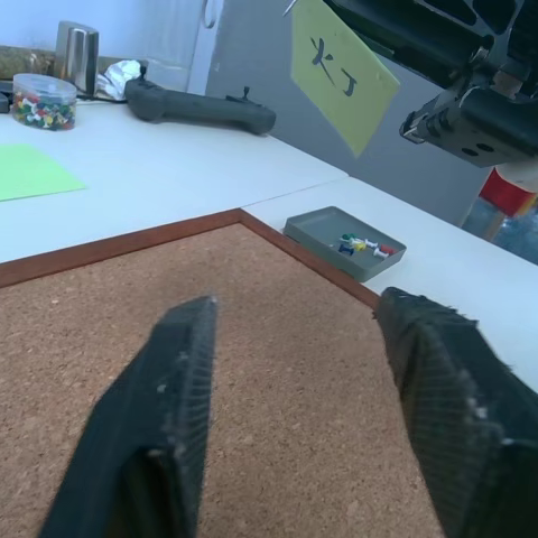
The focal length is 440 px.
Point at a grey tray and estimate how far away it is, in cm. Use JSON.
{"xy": [317, 229], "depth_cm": 42.7}
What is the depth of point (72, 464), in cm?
6.1
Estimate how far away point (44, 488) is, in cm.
15.1
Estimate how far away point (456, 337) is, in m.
0.075
